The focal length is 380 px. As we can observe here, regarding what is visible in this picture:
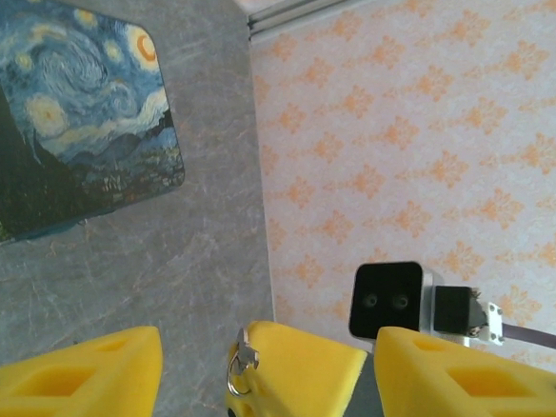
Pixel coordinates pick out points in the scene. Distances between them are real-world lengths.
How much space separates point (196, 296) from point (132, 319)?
0.321 ft

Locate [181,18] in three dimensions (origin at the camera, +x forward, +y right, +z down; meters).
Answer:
(0.465, -0.122, -0.241)

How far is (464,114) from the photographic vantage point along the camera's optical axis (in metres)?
0.587

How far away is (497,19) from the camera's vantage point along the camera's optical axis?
57.6cm

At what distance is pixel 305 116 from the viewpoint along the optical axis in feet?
2.279

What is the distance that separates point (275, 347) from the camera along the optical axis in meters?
0.121

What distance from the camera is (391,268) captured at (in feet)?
0.661

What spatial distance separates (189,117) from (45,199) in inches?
11.17

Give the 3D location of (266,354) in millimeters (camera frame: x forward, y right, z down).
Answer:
(119, -4, 47)

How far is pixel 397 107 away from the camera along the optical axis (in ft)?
2.061

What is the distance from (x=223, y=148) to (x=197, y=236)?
5.62 inches

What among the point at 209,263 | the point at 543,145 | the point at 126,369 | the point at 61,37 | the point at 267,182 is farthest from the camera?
the point at 267,182

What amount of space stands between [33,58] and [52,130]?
39 mm

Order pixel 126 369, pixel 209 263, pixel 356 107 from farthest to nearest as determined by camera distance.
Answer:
pixel 356 107 > pixel 209 263 > pixel 126 369

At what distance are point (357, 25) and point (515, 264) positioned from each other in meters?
0.466

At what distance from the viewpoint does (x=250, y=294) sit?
53.8 cm

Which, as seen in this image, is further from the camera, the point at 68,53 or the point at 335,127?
the point at 335,127

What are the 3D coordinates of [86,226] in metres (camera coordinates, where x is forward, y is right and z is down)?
(0.299, -0.157, 0.014)

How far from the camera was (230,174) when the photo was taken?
53.0cm

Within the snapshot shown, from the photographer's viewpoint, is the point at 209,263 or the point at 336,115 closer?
the point at 209,263

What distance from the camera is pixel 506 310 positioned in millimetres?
549

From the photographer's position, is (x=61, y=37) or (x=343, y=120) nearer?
(x=61, y=37)

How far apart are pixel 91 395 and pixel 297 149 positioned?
654 millimetres
